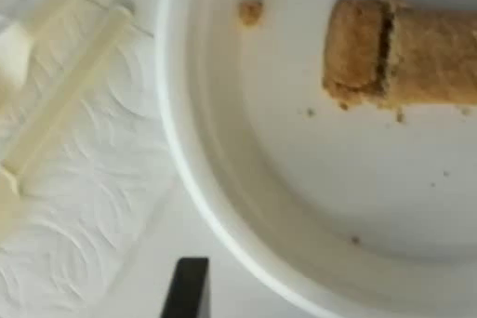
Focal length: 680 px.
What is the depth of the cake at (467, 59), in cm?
25.1
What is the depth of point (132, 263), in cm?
28.5
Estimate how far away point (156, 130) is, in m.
0.277
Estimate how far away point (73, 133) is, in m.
0.279
